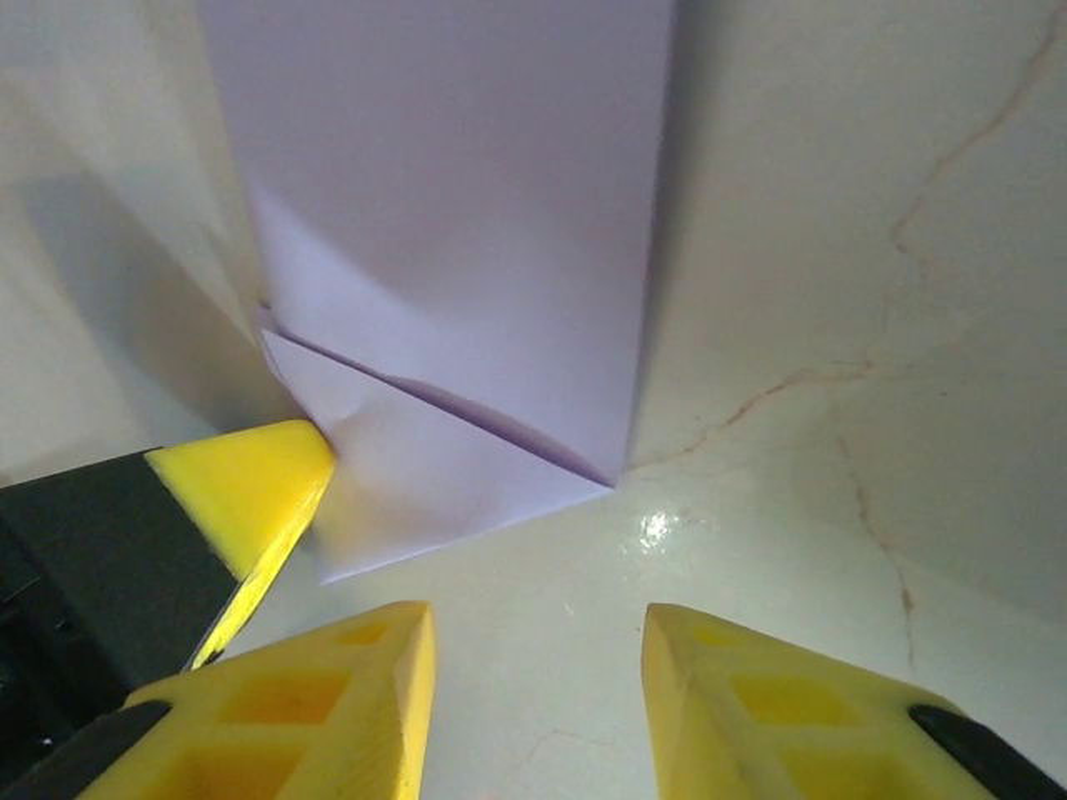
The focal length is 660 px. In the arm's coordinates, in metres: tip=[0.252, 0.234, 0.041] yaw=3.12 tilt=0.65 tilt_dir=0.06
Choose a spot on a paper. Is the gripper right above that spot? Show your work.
Paper: pixel (445, 159)
Spot straight below the gripper: (645, 523)
Error right in the picture ~ -0.043 m
Error up in the picture ~ 0.057 m
Picture right, in the arm's axes = (cos(yaw), sin(yaw)) = (cos(3.12), sin(3.12)) = (-1.000, 0.022)
Picture up, in the arm's axes = (-sin(yaw), cos(yaw)) = (-0.022, -1.000)
Move = error right * picture right + error up * picture up = -0.043 * (-1.000, 0.022) + 0.057 * (-0.022, -1.000) = (0.042, -0.058) m
Target = tip + move = (0.252, 0.234) + (0.042, -0.058) = (0.294, 0.176) m
Length of the move = sqrt(0.042**2 + (-0.058)**2) = 0.072 m
Lined up (within 0.02 m)? 0.072 >= 0.02, so no
